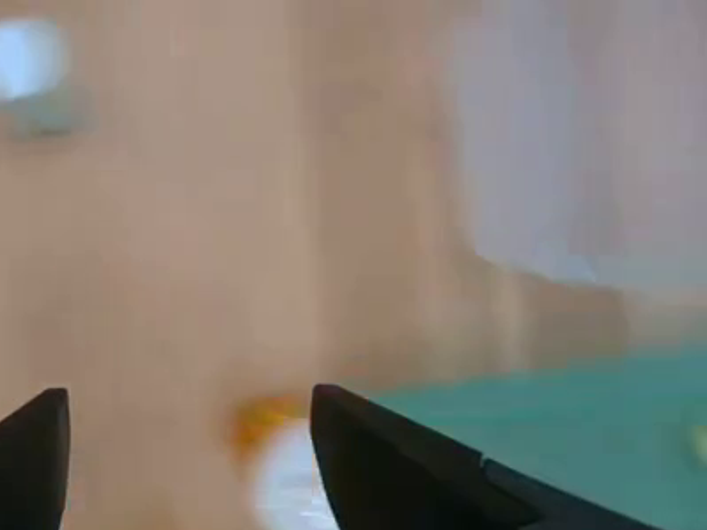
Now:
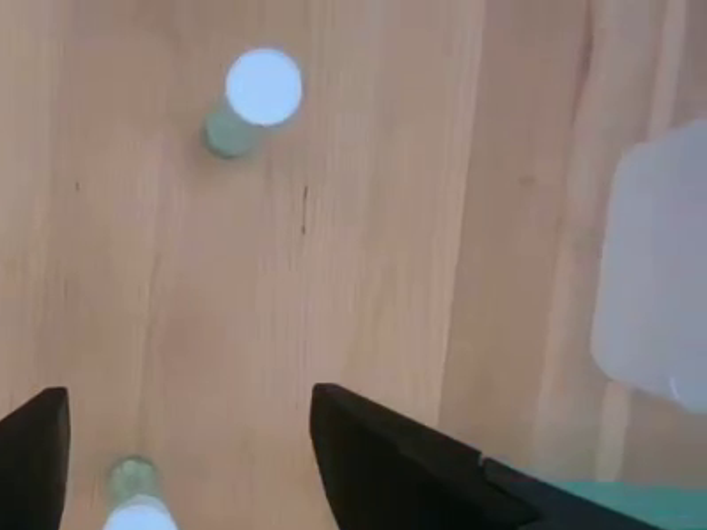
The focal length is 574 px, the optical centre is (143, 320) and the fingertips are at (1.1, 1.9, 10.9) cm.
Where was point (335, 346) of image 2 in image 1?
[206, 295]
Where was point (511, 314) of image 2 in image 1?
[379, 223]
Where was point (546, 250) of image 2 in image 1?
[404, 150]
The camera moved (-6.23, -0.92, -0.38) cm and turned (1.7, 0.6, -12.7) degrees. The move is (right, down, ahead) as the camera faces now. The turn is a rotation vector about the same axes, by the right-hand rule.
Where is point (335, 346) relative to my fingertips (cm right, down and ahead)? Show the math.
Same point in image 1: (206, 295)
Lens distortion: small
With the camera's turn undone = (206, 295) rotated by (-1.7, -0.6, 12.7) degrees = (202, 326)
Disparity in x = 202 - 335 = -133 px
Pixels from centre = 202 - 143 = 59 px
Depth = (focal length * move right - pixels from centre * move ahead) / disparity = (574 * (-6.23) - 59 * (-0.38)) / (-133) = (-3576.02 - (-22.42)) / (-133) = -3553.6 / (-133) = 26.7 cm
Right of the camera = (x - centre x) * depth / focal length = (335 - 143) * 26.7 / 574 = 8.9 cm
Down from the camera = (y - centre y) * depth / focal length = (346 - 320) * 26.7 / 574 = 1.2 cm
Offset = (right, down, depth) - fingertips = (8.9, 1.2, 26.7) - (1.1, 1.9, 10.9) = (7.8, -0.7, 15.8) cm
Would closing now pinch that exact spot? no
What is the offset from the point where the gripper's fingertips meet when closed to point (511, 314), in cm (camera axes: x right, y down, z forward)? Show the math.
Same point in image 1: (379, 223)
Lens distortion: small
With the camera's turn undone = (379, 223) rotated by (-1.7, -0.6, 12.7) degrees = (385, 294)
Disparity in x = 385 - 511 = -126 px
Pixels from centre = 385 - 143 = 242 px
Depth = (focal length * move right - pixels from centre * move ahead) / disparity = (574 * (-6.23) - 242 * (-0.38)) / (-126) = (-3576.02 - (-91.96)) / (-126) = -3484.06 / (-126) = 27.7 cm
Right of the camera = (x - centre x) * depth / focal length = (511 - 143) * 27.7 / 574 = 17.8 cm
Down from the camera = (y - centre y) * depth / focal length = (314 - 320) * 27.7 / 574 = -0.3 cm
Offset = (right, down, depth) - fingertips = (17.8, -0.3, 27.7) - (1.1, 1.9, 10.9) = (16.7, -2.2, 16.8) cm
Would closing now pinch that exact spot? no
